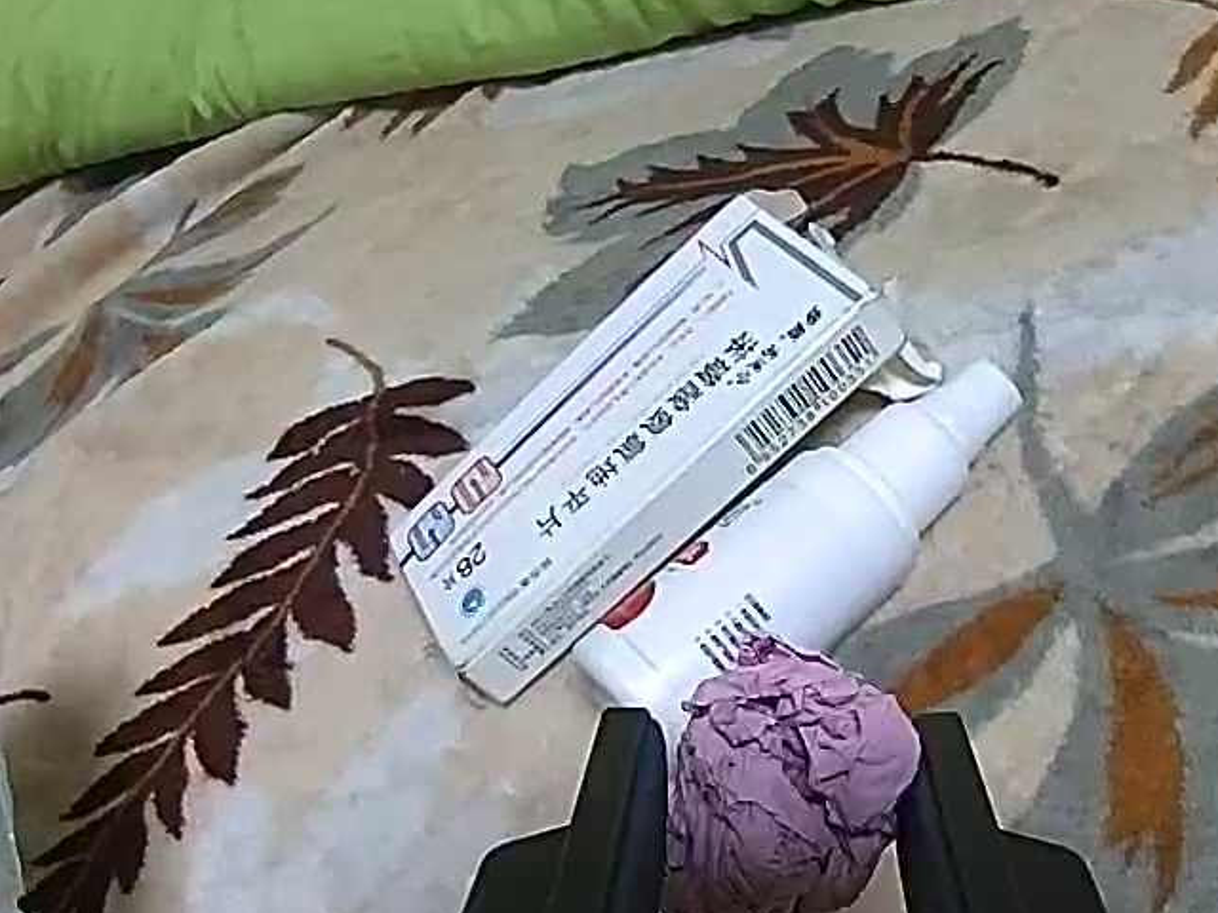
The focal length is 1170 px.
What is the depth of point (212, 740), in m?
0.234
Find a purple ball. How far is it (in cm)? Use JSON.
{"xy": [794, 761], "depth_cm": 11.2}
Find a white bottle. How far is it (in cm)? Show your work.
Location: (815, 548)
Endpoints: (761, 485), (867, 613)
Apparent size = sqrt((867 - 761)^2 + (613 - 485)^2) = 166 px
True size: about 2.9 cm
Distance from the camera = focal length * true size / apparent size = 1170 * 2.9 / 166 = 20.4 cm
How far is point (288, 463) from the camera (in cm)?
29.4
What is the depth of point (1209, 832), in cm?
16.4
